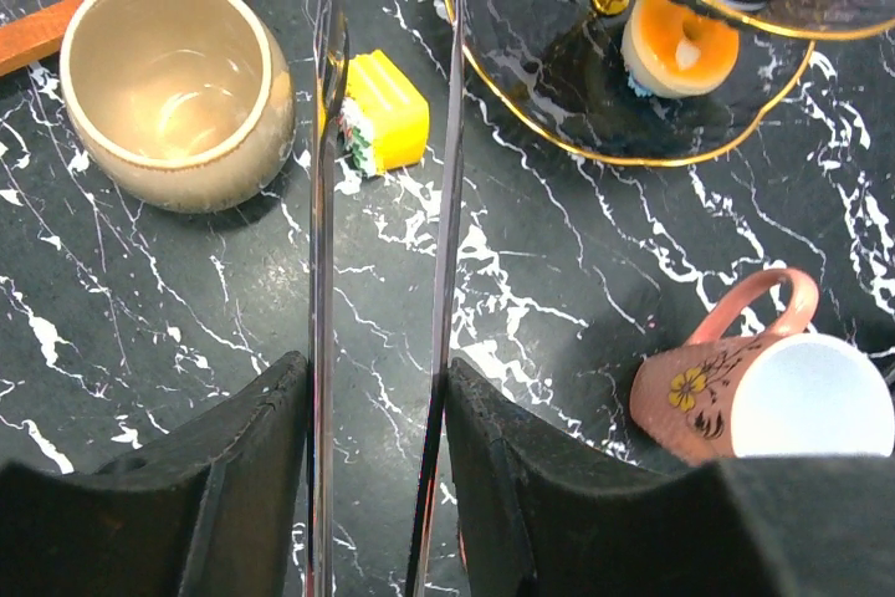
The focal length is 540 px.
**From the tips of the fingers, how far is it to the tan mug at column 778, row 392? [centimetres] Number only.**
20.1

